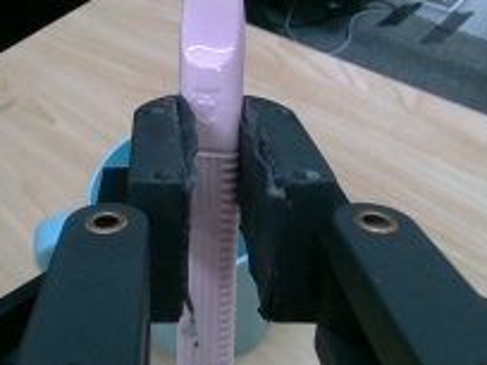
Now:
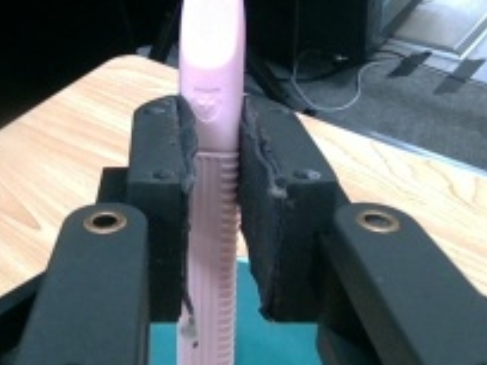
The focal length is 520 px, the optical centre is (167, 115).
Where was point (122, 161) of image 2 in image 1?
[126, 71]
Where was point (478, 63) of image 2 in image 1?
[466, 15]
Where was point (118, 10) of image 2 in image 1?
out of view
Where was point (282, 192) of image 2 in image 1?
on the gripper
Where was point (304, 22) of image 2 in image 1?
out of view
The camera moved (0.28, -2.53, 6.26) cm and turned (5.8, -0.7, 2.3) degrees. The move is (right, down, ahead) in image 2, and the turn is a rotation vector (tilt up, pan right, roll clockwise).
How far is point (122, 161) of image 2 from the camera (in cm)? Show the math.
In image 1: (126, 71)
Lens distortion: small
Corrected for the turn = (126, 71) rotated by (-5.8, 0.7, -2.3) degrees = (132, 125)
Parallax in y = 125 - 161 = -36 px
Pixels from centre = 125 - 115 = 10 px
Depth = (focal length · move down - pixels from centre · move ahead) / parallax = (520 · (-2.53) - 10 · 6.26) / (-36) = (-1315.6 - 62.6) / (-36) = -1378.2 / (-36) = 38.3 cm
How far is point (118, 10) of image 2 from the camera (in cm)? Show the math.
In image 1: out of view, so can't triangulate
Estimated depth ≈ 116.8 cm
